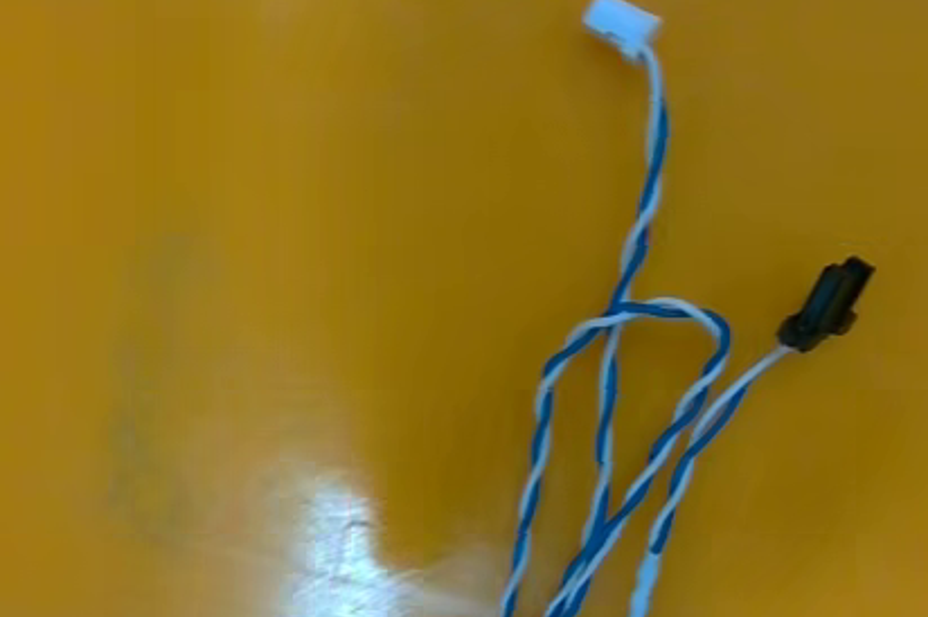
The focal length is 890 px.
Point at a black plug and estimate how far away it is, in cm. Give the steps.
Location: (834, 296)
Edge pixels: (798, 349), (864, 262)
Size in the image = √((864 − 798)² + (349 − 262)²) = 109 px
Real size ≈ 1.4 cm
Distance from the camera = focal length × real size / size in the image = 890 × 1.4 / 109 = 11.4 cm
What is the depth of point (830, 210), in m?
0.115
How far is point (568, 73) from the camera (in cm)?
11.1
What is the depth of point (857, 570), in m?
0.131
